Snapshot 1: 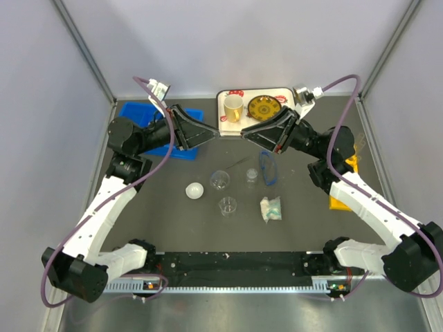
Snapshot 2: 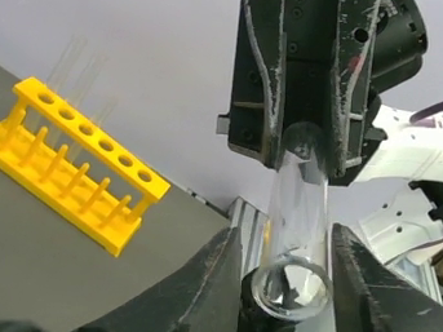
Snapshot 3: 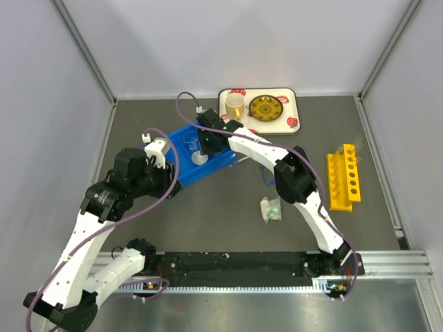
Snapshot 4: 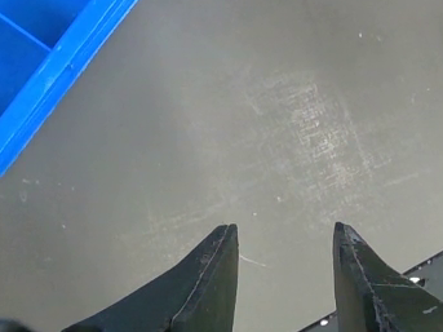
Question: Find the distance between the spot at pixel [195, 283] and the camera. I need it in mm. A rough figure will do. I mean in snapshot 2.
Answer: Roughly 98 millimetres.

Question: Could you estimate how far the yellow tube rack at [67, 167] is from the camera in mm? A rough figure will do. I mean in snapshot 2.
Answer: About 718 millimetres from the camera.

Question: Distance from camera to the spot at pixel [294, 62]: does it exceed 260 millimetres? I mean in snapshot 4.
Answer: Yes.

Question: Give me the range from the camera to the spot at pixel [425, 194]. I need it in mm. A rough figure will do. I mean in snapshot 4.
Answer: Roughly 401 millimetres.

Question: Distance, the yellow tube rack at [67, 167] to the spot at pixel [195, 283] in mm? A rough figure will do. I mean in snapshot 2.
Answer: Estimated: 652 millimetres.

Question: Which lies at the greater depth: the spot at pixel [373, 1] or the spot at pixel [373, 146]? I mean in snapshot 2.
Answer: The spot at pixel [373, 146] is more distant.

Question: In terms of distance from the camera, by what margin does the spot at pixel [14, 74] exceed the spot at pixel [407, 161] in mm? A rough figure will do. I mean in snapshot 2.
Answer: Close to 399 millimetres.

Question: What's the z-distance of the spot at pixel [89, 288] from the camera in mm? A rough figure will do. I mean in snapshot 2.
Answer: I'd say 632 millimetres.

